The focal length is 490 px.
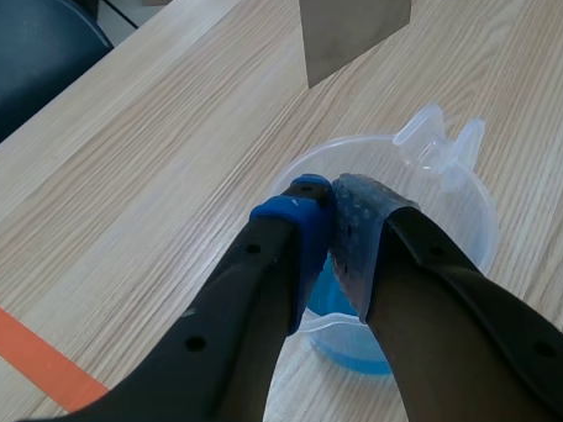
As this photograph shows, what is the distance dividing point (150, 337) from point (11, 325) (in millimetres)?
90

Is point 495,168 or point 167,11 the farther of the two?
point 167,11

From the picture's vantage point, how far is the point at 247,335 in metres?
0.073

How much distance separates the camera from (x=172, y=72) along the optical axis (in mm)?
424

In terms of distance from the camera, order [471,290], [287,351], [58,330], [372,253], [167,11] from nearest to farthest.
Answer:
1. [471,290]
2. [372,253]
3. [287,351]
4. [58,330]
5. [167,11]

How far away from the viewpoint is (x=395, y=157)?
8.67 inches

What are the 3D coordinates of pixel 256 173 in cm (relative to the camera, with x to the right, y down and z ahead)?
(-1.7, -2.6, 33.6)

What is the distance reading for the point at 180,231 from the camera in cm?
31.5

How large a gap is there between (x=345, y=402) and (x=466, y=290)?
0.175 m

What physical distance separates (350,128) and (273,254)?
27.1 cm

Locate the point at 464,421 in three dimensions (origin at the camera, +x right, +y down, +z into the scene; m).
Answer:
(0.029, 0.033, 0.077)

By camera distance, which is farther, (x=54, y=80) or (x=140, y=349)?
(x=54, y=80)

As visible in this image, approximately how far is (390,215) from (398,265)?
0.039 feet

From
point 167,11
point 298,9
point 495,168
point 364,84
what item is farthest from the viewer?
point 167,11

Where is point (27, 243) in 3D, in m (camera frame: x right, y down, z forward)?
(-0.172, 0.022, 0.329)

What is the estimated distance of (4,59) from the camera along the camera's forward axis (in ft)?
1.457

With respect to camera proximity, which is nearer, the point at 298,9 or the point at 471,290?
the point at 471,290

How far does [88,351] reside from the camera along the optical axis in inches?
10.78

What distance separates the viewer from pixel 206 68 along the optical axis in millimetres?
420

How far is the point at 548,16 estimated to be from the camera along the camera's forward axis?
0.392 m

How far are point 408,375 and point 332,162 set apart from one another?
137 mm

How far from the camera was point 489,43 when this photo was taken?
38.3cm

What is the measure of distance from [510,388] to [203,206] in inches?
10.79
